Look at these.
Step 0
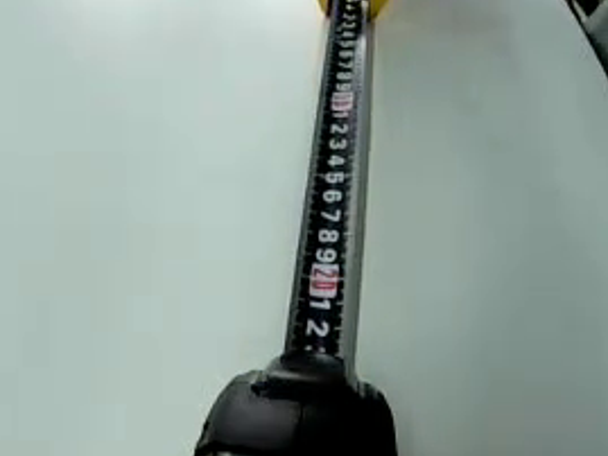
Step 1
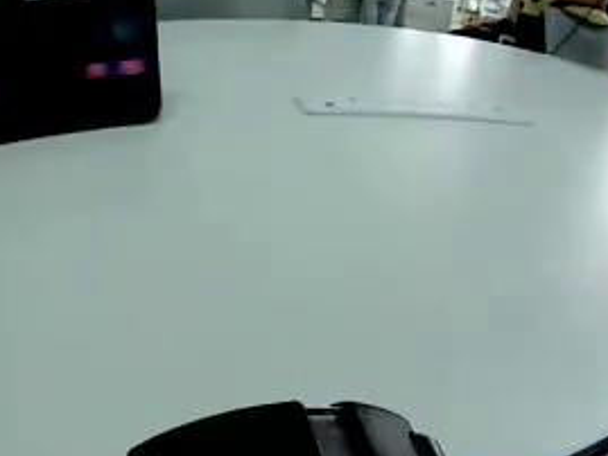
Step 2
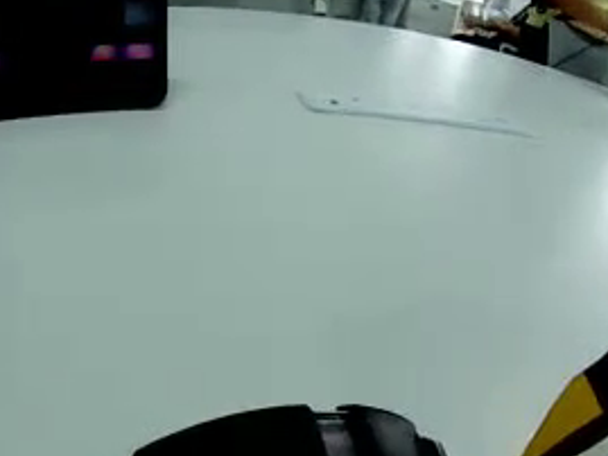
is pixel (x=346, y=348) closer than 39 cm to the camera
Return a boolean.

True

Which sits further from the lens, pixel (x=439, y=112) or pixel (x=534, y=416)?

pixel (x=439, y=112)

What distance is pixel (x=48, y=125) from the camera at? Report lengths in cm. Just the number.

37.1

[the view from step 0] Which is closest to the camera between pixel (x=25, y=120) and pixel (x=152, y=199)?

pixel (x=152, y=199)

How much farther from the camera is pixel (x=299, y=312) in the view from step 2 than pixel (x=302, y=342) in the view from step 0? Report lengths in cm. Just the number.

5.8

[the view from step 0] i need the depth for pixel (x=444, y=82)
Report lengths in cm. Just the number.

27.3

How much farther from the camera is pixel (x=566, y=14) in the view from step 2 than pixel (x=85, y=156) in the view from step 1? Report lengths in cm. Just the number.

92.4

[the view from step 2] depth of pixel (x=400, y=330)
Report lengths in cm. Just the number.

24.0

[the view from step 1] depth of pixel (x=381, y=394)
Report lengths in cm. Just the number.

19.9

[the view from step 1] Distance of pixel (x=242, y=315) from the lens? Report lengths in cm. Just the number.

23.3

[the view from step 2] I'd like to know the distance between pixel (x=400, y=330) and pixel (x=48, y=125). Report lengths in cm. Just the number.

33.6

